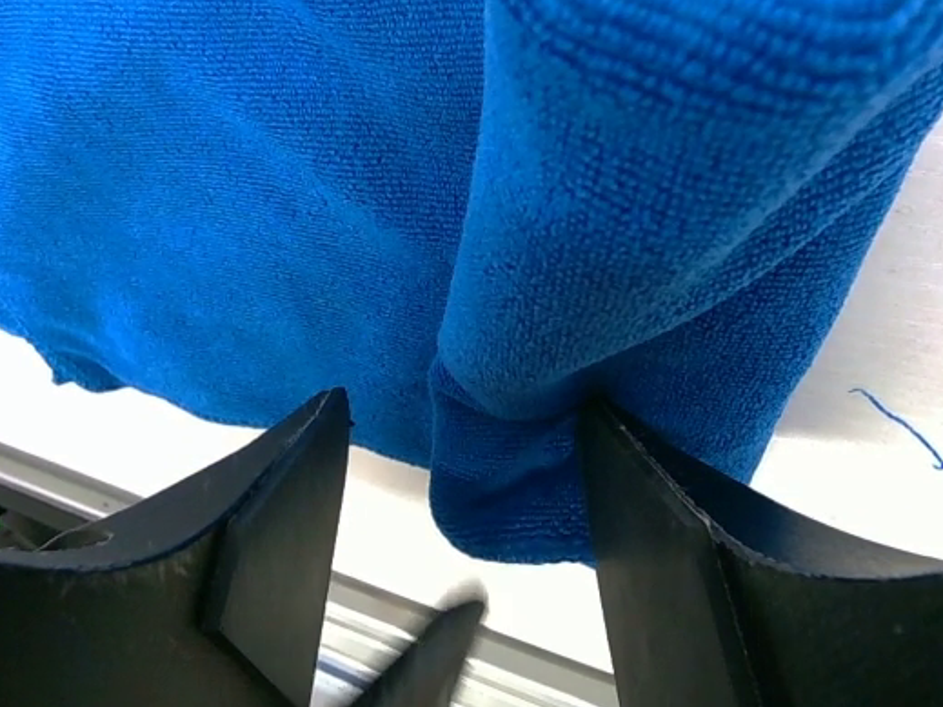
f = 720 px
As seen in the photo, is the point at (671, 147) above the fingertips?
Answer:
yes
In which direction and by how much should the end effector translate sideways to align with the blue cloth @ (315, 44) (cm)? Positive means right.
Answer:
-2.4
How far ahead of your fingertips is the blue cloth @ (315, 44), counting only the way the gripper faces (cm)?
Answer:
2.7
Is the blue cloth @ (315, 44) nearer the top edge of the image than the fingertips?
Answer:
yes
